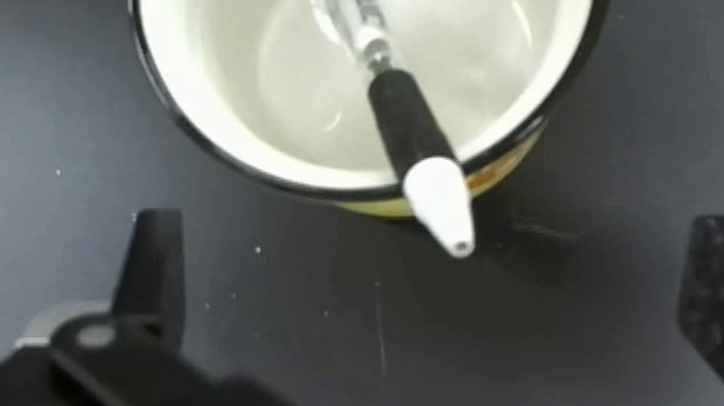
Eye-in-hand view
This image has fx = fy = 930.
The surface at column 238, row 147 — depth (cm)?
Roughly 18.6 centimeters.

How far off is the surface at column 24, row 94 from whoever took this picture (cm)?
I'd say 28.5 centimeters.

Tell me the distance from the viewpoint to the surface at column 81, row 14. Measure in cm.
The surface at column 81, row 14 sits about 28.5 centimeters away.

